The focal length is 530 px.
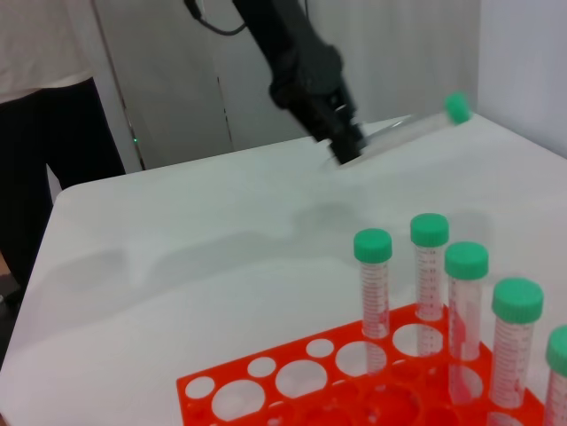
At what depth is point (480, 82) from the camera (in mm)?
776

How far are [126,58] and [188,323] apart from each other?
1.570m

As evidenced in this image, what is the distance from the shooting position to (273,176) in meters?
0.698

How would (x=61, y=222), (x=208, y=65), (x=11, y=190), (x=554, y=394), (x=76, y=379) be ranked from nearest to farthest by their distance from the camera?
(x=554, y=394)
(x=76, y=379)
(x=61, y=222)
(x=11, y=190)
(x=208, y=65)

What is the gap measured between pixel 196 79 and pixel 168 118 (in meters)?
0.173

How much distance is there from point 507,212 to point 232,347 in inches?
12.33

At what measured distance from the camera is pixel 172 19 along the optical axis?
5.914ft

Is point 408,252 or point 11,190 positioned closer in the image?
point 408,252

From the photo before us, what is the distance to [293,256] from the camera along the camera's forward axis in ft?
1.731

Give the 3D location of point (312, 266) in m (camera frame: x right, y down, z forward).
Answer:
(0.022, 0.049, 0.508)

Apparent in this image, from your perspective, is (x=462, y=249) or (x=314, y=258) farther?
(x=314, y=258)

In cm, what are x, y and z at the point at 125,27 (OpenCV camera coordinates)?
(-54.1, -61.5, 178.5)

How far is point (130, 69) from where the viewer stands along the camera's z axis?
6.041 feet

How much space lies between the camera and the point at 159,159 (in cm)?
199.2

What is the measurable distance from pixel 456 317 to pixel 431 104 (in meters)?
0.961

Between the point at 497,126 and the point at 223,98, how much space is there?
133.6cm

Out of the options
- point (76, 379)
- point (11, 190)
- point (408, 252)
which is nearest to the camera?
point (76, 379)

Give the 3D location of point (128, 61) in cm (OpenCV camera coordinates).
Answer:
(-54.4, -51.7, 183.0)

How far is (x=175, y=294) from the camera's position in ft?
1.629

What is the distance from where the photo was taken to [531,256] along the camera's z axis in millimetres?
481

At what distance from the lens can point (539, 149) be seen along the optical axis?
0.667 metres

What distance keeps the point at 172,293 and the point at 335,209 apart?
206mm

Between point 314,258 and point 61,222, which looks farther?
point 61,222
